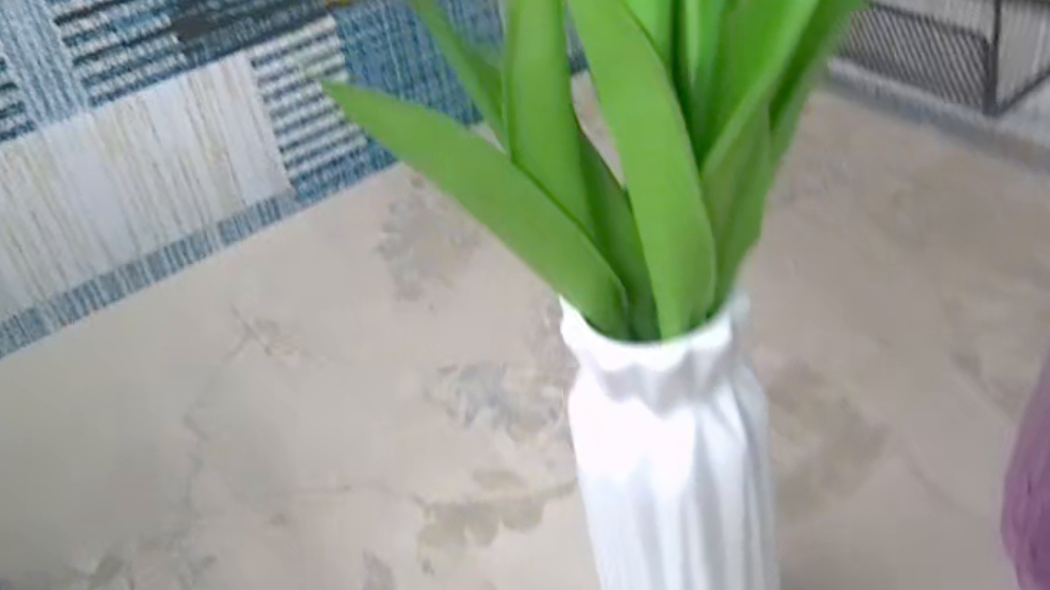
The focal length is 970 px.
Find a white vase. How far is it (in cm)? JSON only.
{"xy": [665, 405], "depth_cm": 25.8}
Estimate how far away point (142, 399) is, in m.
0.56
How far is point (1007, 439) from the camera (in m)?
0.44
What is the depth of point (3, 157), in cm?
64.0
